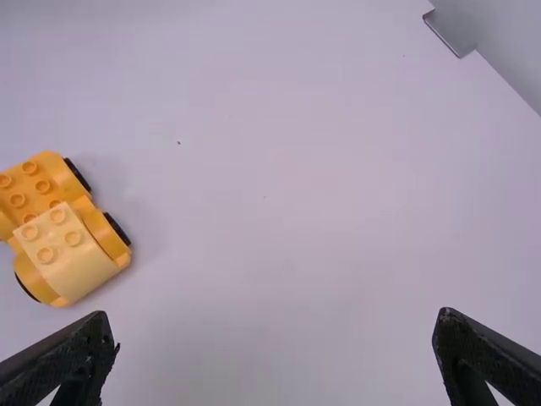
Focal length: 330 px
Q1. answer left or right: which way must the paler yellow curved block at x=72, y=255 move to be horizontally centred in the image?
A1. right

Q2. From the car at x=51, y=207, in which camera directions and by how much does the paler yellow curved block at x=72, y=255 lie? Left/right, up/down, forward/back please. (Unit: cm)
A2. 2.5 cm to the right, 2.7 cm down and 2.0 cm back

